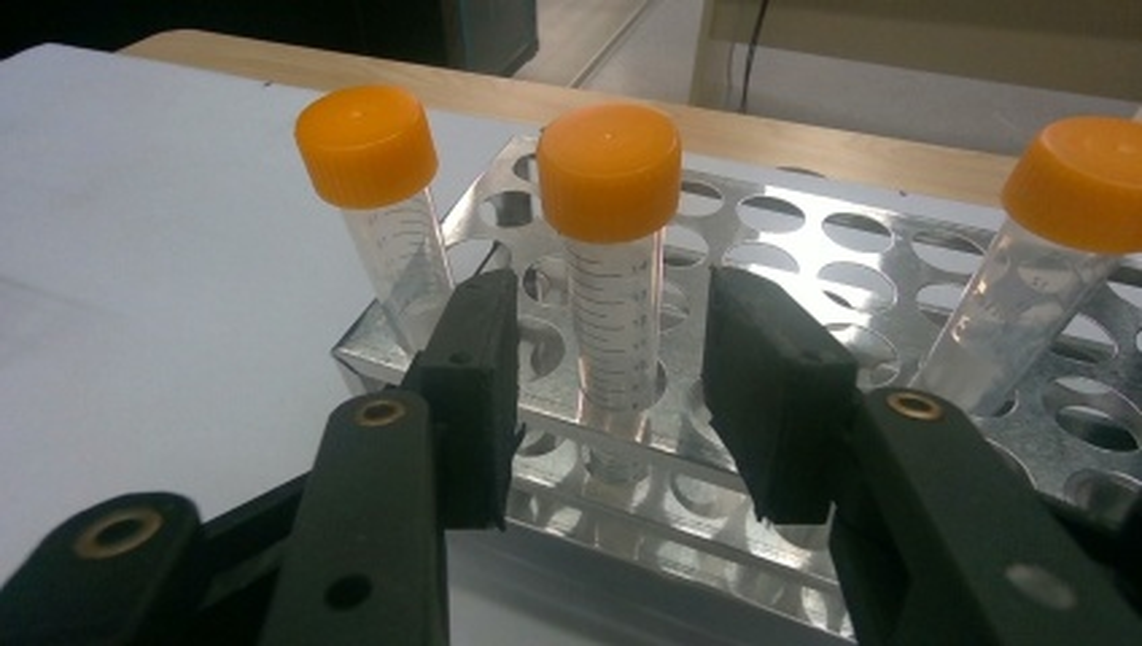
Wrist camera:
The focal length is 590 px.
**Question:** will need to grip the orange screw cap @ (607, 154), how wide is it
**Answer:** 1.9 centimetres.

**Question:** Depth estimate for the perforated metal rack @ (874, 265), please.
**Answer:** 15.0 centimetres.

